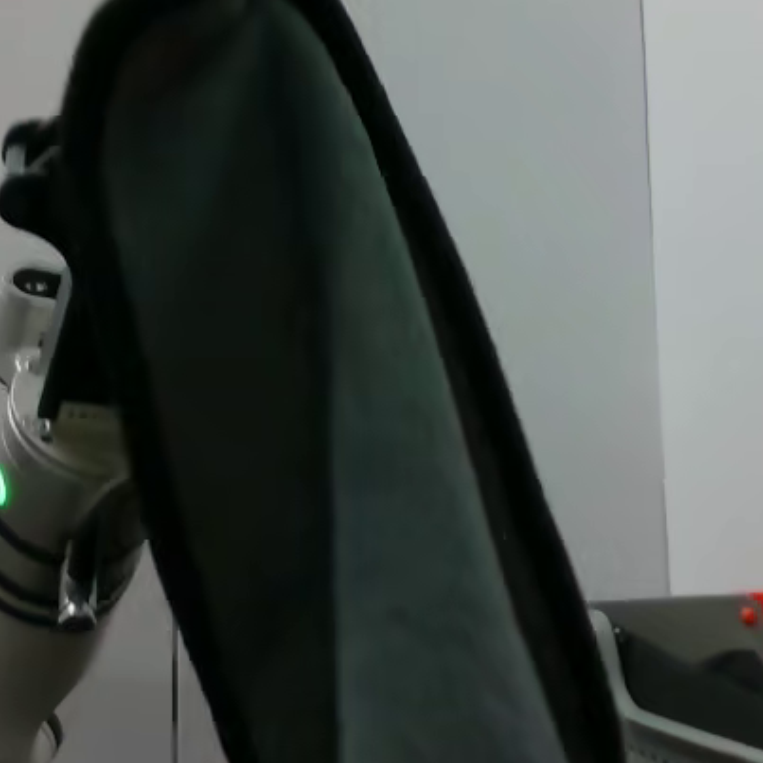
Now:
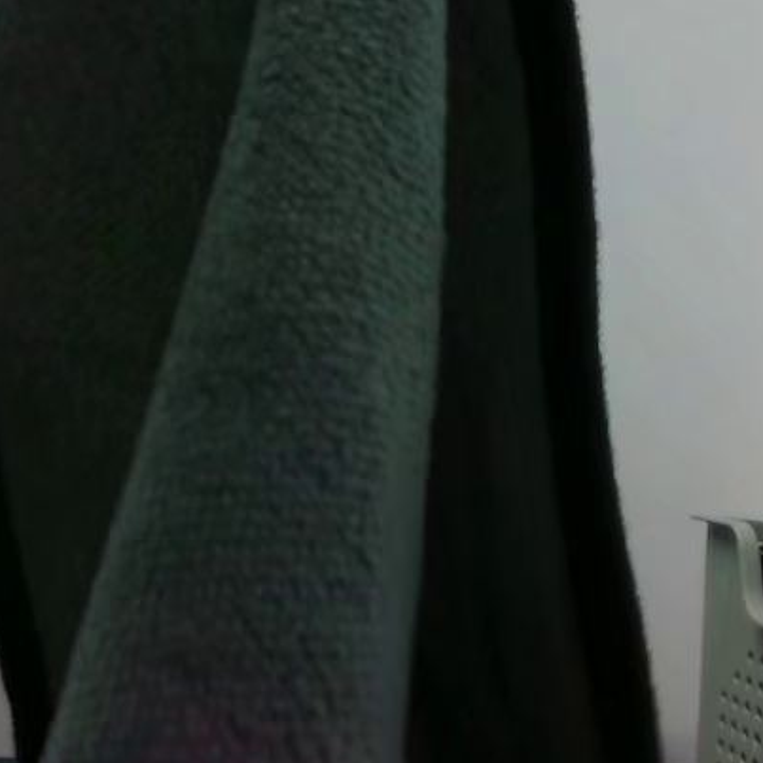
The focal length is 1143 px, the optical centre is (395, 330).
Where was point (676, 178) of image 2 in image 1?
[532, 259]
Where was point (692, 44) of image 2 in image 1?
[530, 131]
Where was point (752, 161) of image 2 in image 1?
[601, 234]
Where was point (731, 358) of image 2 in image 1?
[605, 424]
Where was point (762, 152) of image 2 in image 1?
[609, 224]
